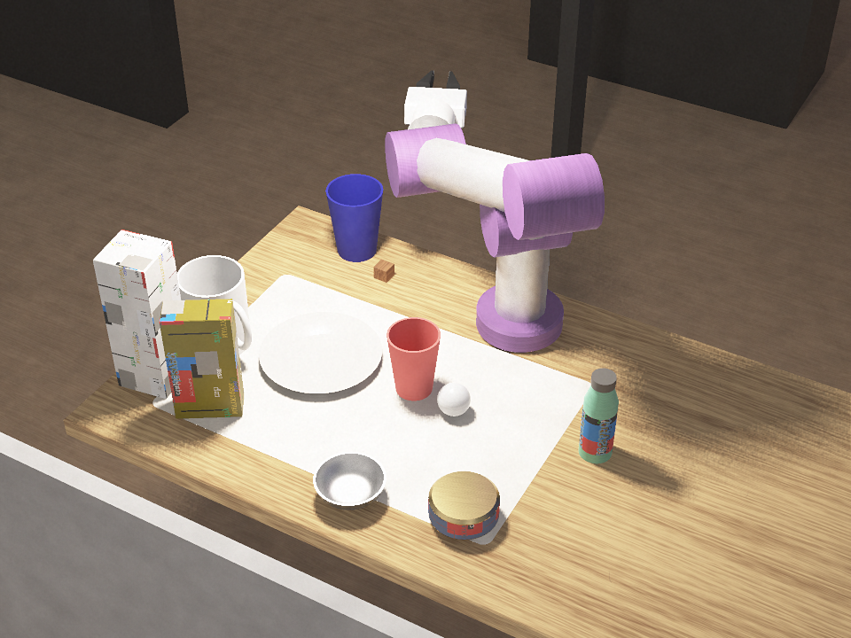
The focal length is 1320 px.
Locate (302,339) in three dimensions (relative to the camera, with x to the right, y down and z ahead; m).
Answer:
(-0.170, 0.029, 1.818)

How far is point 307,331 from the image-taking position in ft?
5.992

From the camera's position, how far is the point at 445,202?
3.356 meters

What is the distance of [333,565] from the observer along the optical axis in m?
2.459

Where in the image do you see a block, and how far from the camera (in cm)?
(384,270), 190.8 cm

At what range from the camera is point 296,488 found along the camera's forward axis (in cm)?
161.3

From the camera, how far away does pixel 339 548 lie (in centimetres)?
155.4

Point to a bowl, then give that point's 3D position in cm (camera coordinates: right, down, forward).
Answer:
(349, 480), at (-9.3, 19.9, 161.7)

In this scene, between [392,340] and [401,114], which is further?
[401,114]

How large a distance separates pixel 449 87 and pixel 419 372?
1.748 feet

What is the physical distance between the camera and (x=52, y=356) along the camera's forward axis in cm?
290.7

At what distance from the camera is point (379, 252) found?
1976mm

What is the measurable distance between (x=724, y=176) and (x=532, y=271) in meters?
1.845

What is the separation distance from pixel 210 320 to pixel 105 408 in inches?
9.02

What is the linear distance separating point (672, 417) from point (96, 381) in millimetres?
1536

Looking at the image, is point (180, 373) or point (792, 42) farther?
point (792, 42)

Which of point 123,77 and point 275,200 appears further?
point 123,77

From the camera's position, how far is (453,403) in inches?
66.16

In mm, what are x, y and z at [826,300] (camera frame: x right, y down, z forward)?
(930, -42, 3054)
